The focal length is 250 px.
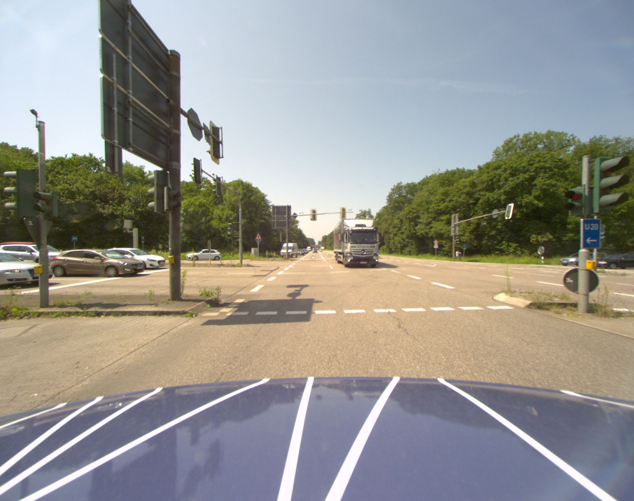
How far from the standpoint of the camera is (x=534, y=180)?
36429 millimetres

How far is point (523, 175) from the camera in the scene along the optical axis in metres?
36.5

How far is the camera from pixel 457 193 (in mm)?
43807

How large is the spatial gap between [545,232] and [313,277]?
41.4 meters

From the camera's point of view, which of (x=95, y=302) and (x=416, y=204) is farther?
(x=416, y=204)

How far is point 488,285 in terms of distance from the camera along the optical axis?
11.0 meters

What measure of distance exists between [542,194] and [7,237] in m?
71.7

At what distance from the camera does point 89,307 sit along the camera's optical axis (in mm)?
6573

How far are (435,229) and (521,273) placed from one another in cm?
2986

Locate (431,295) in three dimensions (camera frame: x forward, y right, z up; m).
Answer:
(8.59, 3.83, -1.50)

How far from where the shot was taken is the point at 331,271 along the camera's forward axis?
16.9m

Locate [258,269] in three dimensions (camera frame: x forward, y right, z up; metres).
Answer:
(19.08, -4.43, -1.44)

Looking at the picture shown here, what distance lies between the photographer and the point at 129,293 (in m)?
9.36

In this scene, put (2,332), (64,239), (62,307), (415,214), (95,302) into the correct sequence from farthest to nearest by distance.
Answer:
1. (415,214)
2. (64,239)
3. (95,302)
4. (62,307)
5. (2,332)

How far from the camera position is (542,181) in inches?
1373

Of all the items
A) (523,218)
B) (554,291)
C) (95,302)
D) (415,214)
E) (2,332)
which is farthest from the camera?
(415,214)

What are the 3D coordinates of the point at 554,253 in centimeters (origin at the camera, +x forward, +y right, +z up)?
(3756, 3442, -38)

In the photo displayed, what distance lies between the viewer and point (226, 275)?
15.0 m

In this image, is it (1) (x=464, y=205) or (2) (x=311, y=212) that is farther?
(1) (x=464, y=205)

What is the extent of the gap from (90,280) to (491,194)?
47930 mm

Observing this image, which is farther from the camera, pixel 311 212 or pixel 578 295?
pixel 311 212

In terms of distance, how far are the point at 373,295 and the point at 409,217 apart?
53.4 meters

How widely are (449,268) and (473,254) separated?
30.8 meters
